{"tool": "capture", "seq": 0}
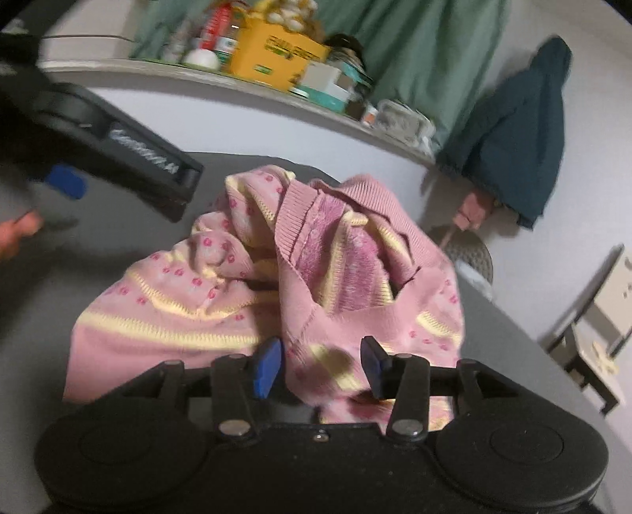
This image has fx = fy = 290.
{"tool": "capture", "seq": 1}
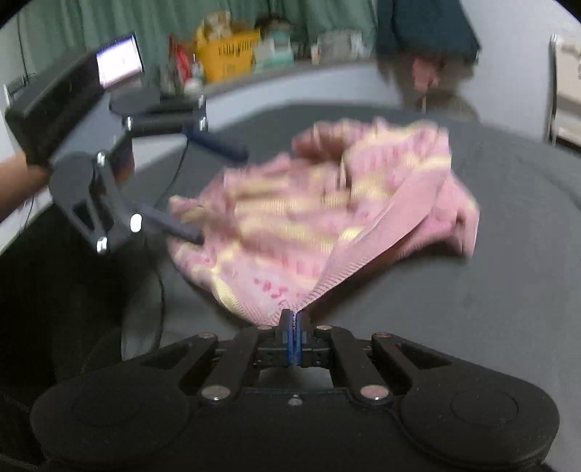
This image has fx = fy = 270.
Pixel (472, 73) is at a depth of 1104 millimeters.
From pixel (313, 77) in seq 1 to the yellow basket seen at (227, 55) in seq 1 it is 454 millimeters.
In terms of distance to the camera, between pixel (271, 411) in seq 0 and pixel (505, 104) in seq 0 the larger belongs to pixel (505, 104) in seq 0.
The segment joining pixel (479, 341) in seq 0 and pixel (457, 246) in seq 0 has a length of 1228 millimeters.
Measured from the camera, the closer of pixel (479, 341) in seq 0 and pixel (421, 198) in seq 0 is pixel (479, 341) in seq 0.
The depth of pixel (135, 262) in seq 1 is 290 millimeters.
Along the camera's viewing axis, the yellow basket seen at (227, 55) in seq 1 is 1030 millimeters out.
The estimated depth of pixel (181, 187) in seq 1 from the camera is 436 millimeters.
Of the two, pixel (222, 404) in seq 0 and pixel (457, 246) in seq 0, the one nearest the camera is pixel (222, 404) in seq 0.
